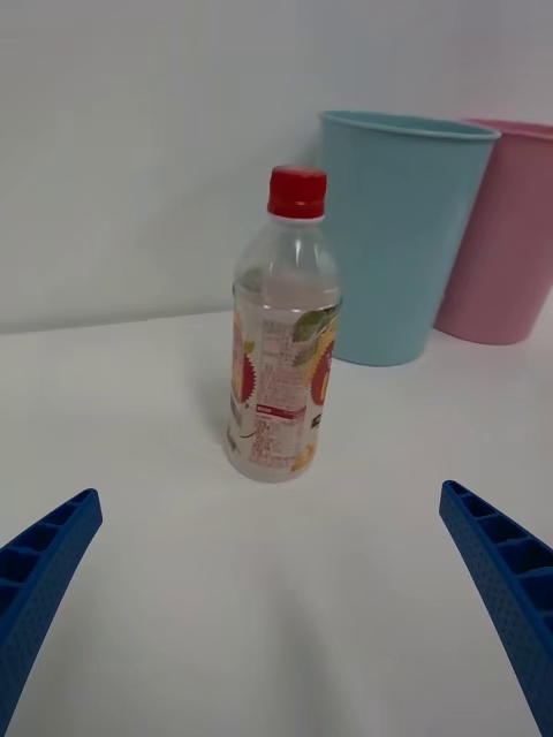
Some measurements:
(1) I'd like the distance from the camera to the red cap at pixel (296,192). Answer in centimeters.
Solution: About 23.7 centimeters from the camera.
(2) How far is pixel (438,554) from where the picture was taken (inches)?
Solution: 11.0 inches, roughly.
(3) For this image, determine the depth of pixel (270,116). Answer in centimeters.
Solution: It's roughly 45.1 centimeters from the lens.
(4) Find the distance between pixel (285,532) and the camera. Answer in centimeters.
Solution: 28.8 centimeters.
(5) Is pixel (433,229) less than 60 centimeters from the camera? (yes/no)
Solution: yes
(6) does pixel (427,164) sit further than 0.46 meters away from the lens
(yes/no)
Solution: no
